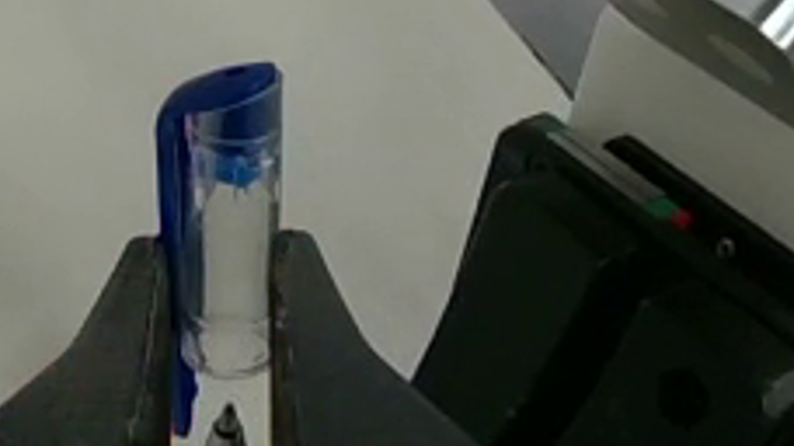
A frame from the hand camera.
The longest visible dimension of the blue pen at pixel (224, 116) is 1.2 in.
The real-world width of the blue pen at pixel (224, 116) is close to 0.4 in.
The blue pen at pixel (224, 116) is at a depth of 5.2 in.
